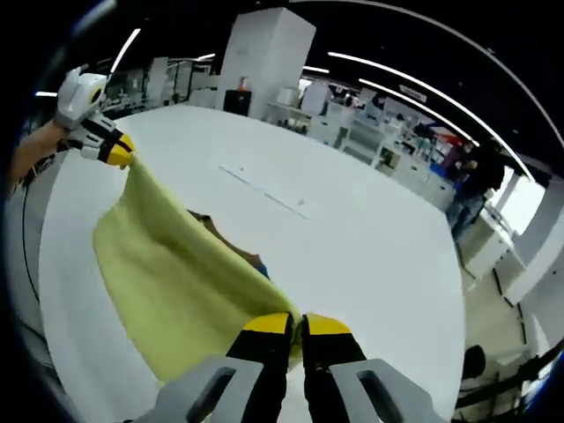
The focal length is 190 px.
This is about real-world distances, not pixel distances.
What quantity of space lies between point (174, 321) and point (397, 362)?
287 millimetres

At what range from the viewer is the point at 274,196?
408 millimetres

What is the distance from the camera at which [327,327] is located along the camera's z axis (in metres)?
0.088

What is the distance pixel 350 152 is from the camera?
200.8 centimetres

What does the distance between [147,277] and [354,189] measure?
1.820 feet

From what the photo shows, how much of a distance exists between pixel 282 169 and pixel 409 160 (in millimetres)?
1840

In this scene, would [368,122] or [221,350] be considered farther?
[368,122]

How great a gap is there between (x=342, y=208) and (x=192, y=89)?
621.5 cm

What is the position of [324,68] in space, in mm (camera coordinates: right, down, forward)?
(1051, -5249, 4474)

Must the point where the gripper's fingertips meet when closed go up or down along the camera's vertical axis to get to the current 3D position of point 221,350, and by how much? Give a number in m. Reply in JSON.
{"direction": "down", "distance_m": 0.054}

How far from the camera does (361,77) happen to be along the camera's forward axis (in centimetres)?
441.8

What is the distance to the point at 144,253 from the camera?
0.542 ft

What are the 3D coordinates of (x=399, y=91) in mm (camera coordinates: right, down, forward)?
(3436, -4373, 4106)

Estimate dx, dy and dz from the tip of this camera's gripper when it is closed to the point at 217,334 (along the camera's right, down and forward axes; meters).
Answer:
(-0.079, 0.041, 0.010)

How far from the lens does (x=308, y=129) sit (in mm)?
2106

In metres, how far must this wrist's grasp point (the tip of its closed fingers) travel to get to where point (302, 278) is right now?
0.140

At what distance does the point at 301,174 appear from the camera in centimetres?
52.6

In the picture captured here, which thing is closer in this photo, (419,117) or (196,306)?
(196,306)

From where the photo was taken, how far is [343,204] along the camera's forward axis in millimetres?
458

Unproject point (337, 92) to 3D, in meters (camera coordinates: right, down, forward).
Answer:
(1.163, -3.463, 3.837)

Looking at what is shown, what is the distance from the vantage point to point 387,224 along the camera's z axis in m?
0.445

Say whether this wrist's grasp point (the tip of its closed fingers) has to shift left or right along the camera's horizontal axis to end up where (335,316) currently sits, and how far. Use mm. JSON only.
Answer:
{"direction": "right", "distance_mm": 46}

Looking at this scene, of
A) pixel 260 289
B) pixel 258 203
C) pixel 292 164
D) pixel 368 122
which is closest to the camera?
pixel 260 289

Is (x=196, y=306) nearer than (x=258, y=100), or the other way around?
(x=196, y=306)

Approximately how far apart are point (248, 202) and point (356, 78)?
22.213 ft

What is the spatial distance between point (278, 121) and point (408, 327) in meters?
3.066

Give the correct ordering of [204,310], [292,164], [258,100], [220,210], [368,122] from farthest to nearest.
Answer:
[258,100] → [368,122] → [292,164] → [220,210] → [204,310]
